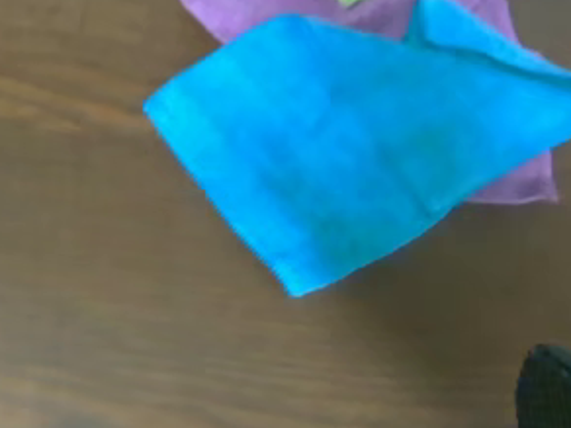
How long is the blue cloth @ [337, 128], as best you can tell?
23.4 centimeters
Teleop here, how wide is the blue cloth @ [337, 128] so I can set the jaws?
15.0 centimeters
